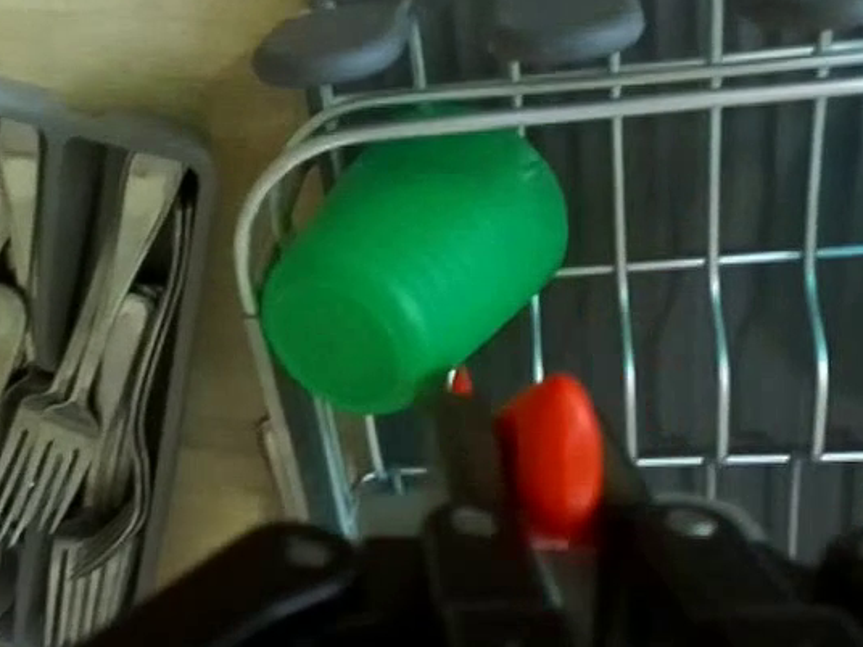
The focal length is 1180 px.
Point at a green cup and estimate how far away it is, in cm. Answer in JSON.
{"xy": [424, 255], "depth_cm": 33.6}
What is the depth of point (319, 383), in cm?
35.5
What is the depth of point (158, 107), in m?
0.459
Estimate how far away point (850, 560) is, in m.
0.118
